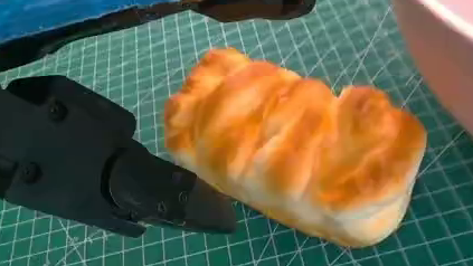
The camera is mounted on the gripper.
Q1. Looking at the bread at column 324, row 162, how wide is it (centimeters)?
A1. Roughly 5.7 cm

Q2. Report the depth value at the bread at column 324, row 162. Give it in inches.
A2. Roughly 6.1 in

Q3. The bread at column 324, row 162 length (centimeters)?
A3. Roughly 10.1 cm

